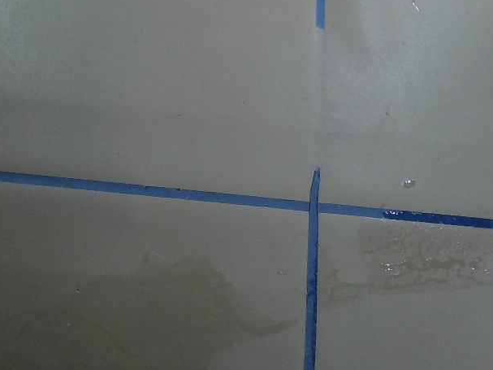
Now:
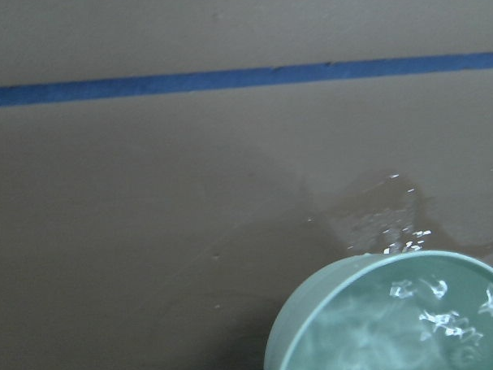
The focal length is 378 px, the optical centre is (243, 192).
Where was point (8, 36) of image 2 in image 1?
[6, 146]
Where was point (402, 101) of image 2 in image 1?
[221, 219]
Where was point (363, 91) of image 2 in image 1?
[196, 208]
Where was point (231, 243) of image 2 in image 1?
[89, 283]
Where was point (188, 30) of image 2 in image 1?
[100, 159]
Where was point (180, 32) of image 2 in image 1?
[96, 159]
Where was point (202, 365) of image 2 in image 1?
[46, 363]
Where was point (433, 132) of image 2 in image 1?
[239, 242]
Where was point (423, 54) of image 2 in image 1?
[239, 194]
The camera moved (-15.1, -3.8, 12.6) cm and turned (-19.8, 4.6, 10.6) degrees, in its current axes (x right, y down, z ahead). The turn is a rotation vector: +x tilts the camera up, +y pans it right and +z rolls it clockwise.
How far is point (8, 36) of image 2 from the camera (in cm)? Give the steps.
In image 1: (6, 146)
Lens distortion: small
Corrected for the turn = (6, 146) rotated by (19.8, -4.6, -10.6) degrees = (-82, 52)
Disparity in x = -82 − 8 = -90 px
Pixels from centre = -82 − 243 = -325 px
Depth = (focal length × move right − pixels from centre × move ahead) / disparity = (378 × (-15.1) − (-325) × 12.6) / (-90) = (-5707.8 − (-4095)) / (-90) = -1612.8 / (-90) = 17.9 cm
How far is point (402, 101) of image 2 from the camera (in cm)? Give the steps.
In image 1: (221, 219)
Lens distortion: small
Corrected for the turn = (221, 219) rotated by (19.8, -4.6, -10.6) degrees = (182, 93)
Disparity in x = 182 − 402 = -220 px
Pixels from centre = 182 − 243 = -61 px
Depth = (focal length × move right − pixels from centre × move ahead) / disparity = (378 × (-15.1) − (-61) × 12.6) / (-220) = (-5707.8 − (-768.6)) / (-220) = -4939.2 / (-220) = 22.5 cm
